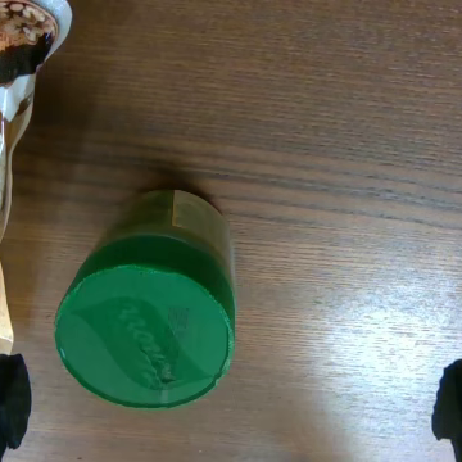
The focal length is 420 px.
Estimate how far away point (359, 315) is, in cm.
24.5
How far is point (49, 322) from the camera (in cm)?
24.7
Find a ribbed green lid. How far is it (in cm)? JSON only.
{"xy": [145, 316], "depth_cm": 14.7}
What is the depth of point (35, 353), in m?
0.257
